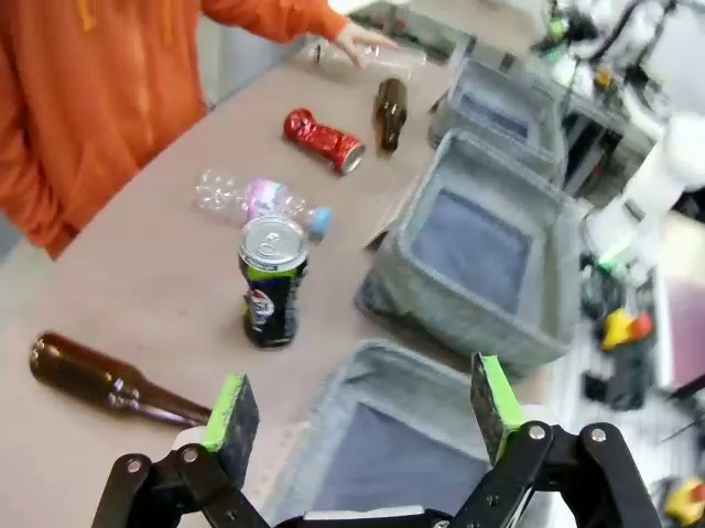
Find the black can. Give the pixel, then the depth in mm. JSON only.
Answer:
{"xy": [272, 281], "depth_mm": 316}

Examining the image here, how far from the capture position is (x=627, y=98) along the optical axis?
1.513m

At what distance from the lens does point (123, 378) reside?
304mm

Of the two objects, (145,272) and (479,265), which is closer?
(145,272)

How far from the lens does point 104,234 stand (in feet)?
1.408

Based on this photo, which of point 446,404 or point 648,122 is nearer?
point 446,404

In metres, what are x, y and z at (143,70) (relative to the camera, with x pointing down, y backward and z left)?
(-0.281, -0.461, 0.294)

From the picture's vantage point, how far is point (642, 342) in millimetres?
548

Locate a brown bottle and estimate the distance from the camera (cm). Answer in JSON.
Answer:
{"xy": [105, 380], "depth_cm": 29.8}

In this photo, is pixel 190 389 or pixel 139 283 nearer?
pixel 190 389

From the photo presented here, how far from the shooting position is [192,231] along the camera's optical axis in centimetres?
46.1

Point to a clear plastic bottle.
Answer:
(259, 200)

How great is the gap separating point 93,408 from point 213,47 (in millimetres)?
1926

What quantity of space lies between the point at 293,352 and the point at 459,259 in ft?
0.821

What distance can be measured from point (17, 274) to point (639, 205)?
4.580ft

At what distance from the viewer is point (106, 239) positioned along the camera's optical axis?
0.427 meters

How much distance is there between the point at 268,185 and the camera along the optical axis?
0.456 m

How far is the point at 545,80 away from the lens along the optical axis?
1485 mm

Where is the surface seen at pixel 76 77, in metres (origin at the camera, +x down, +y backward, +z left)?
(-0.247, -0.381, 0.353)

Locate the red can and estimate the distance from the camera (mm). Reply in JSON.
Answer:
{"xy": [322, 142], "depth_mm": 554}

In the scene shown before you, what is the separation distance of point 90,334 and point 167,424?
0.132 m
